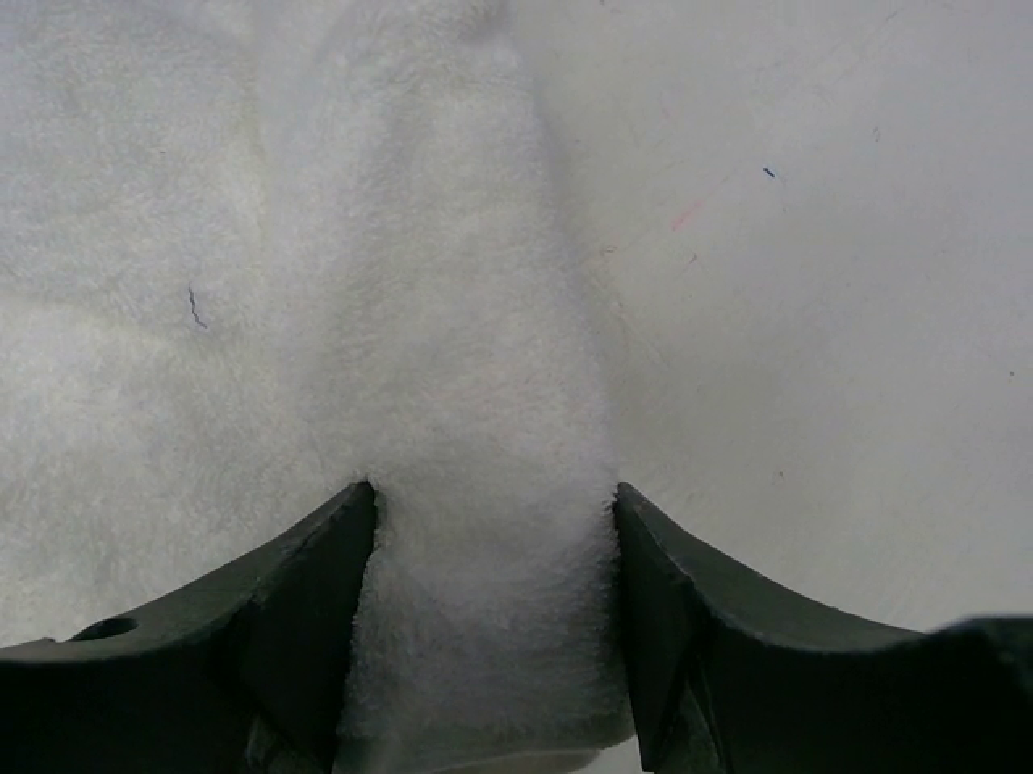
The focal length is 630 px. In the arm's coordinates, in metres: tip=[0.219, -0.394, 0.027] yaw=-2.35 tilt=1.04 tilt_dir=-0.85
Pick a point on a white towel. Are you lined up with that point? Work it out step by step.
White towel: at (288, 278)
Going straight down, the gripper lands at: (492, 495)
Offset right in the image ≈ -0.050 m
Offset up in the image ≈ 0.052 m
Image right, in the arm's axes = (cos(yaw), sin(yaw)) = (cos(-2.35), sin(-2.35)) = (-0.703, -0.711)
Image up, in the arm's axes = (-sin(yaw), cos(yaw)) = (0.711, -0.703)
Move = offset right × image right + offset up × image up = -0.050 × (-0.703, -0.711) + 0.052 × (0.711, -0.703) = (0.072, -0.001) m
Target = tip + move = (0.219, -0.394) + (0.072, -0.001) = (0.291, -0.395) m
Distance to move = √(0.072² + (-0.001)²) = 0.072 m
Lined up (within 0.02 m)? 0.072 ≥ 0.02, so no
